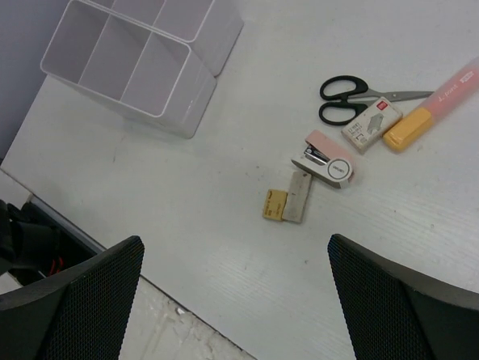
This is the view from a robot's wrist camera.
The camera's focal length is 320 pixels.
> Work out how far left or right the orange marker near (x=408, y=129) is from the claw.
Measured left/right from the fingertips, the orange marker near (x=408, y=129) sits 0.165m to the right.
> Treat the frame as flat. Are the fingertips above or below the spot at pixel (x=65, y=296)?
In the frame, the fingertips are above the spot at pixel (x=65, y=296).
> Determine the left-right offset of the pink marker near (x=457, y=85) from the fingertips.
Taken left-right from the claw, the pink marker near (x=457, y=85) is located 0.210m to the right.
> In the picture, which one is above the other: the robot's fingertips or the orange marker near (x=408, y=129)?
In the picture, the orange marker near (x=408, y=129) is above the robot's fingertips.
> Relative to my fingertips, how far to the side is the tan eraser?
To line the gripper up with the tan eraser, it needs to move 0.043m to the right.
